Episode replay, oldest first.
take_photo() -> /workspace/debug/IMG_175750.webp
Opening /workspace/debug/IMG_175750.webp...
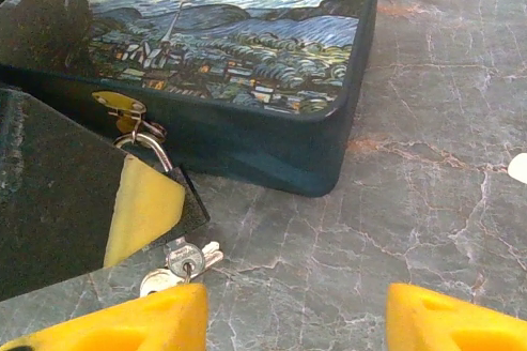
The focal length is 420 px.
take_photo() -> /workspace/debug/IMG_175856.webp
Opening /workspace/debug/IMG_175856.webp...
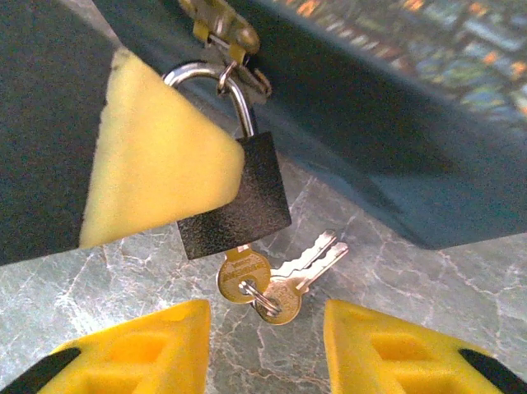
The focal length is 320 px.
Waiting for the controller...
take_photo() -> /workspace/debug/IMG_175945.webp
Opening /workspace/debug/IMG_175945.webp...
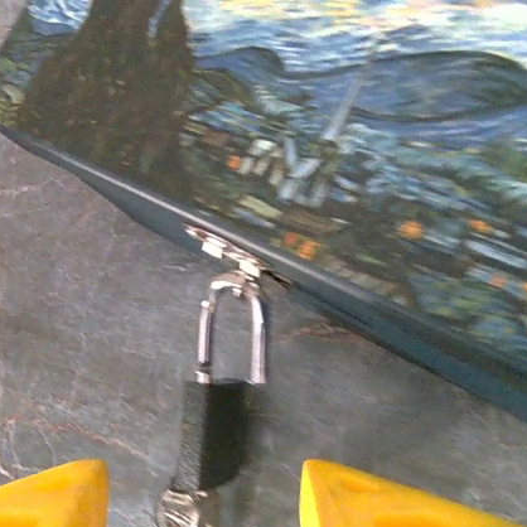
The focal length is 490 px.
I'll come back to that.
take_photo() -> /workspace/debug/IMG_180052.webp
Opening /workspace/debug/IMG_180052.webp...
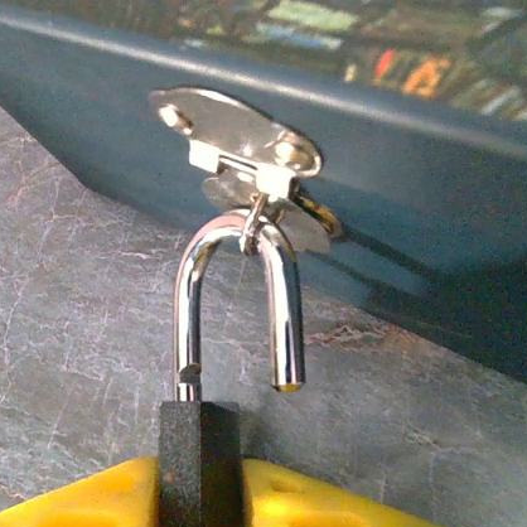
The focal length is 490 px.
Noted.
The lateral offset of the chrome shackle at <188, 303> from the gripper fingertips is 0.3 centimetres left.
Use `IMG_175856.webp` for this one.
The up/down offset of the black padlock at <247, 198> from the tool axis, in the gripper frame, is 3.3 centimetres up.
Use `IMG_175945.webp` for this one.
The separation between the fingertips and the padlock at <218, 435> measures 4.5 centimetres.
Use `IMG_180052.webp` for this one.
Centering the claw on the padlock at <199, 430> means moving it 0.1 centimetres left and 1.7 centimetres up.
